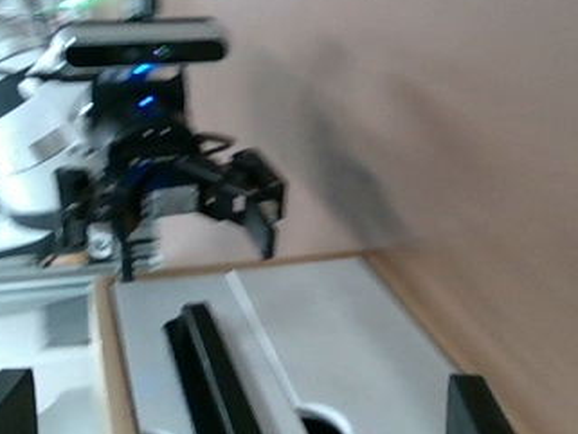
Q1. Give me the range from the camera to the handle at pixel [218, 413]. Answer in cm. Number only.
A1. 33

Q2. The handle at pixel [218, 413] sits on which side of the fingers, left or right?
A2. left

